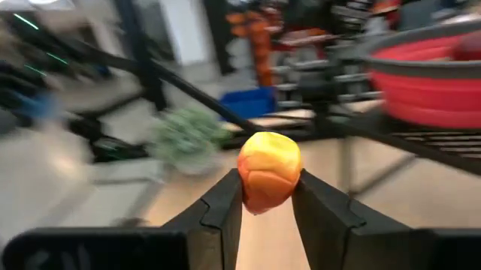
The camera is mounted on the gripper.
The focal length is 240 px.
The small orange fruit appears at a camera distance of 9cm.
